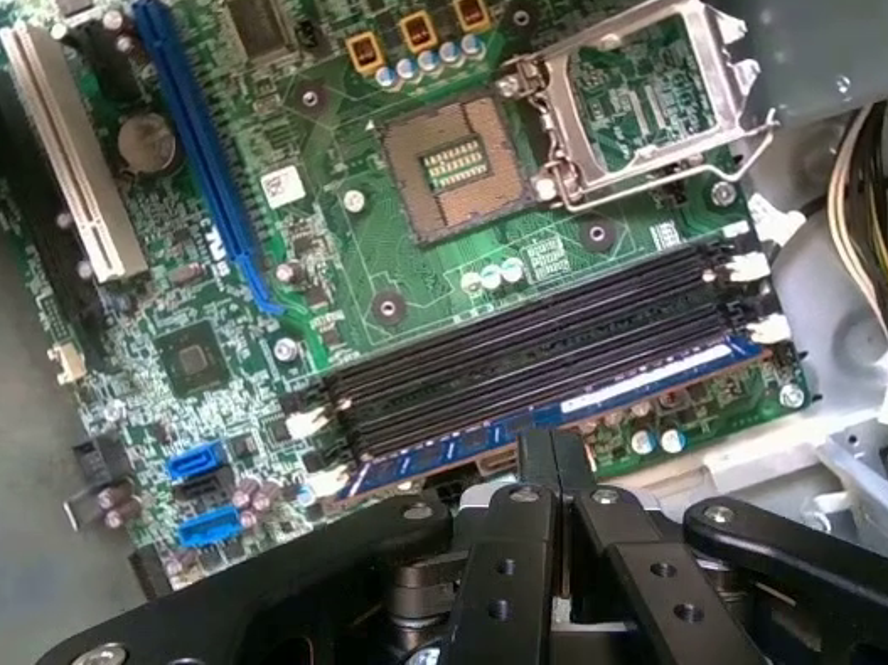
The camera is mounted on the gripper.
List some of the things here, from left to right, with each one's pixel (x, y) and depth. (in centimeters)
- blue RAM stick: [203, 458], 22.8 cm
- blue RAM stick: [223, 524], 23.4 cm
- blue RAM stick: [686, 367], 20.2 cm

